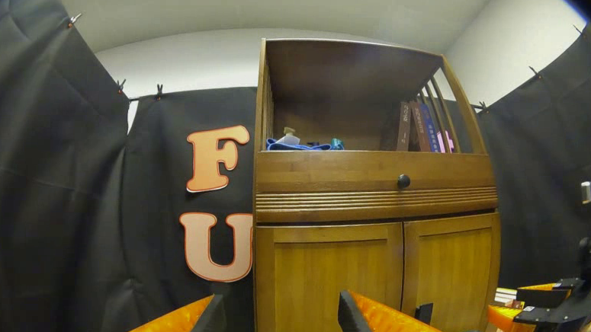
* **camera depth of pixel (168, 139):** 102.0 cm
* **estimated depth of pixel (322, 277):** 38.6 cm
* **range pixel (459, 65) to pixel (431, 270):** 258.3 cm
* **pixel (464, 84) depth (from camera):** 191.1 cm
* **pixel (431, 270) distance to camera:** 38.2 cm
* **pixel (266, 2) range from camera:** 182.2 cm
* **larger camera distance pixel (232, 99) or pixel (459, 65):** pixel (459, 65)
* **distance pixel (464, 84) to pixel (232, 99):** 223.6 cm
